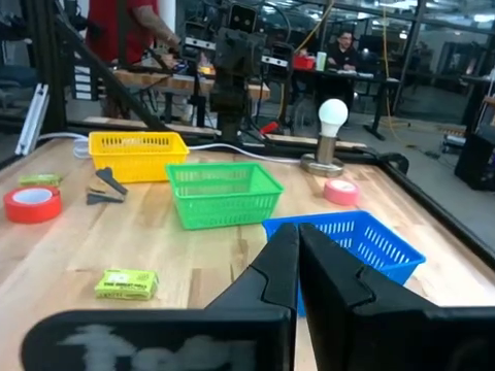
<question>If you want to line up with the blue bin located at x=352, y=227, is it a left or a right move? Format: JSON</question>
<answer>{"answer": "right"}</answer>
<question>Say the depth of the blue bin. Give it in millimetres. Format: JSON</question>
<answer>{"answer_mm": 447}</answer>
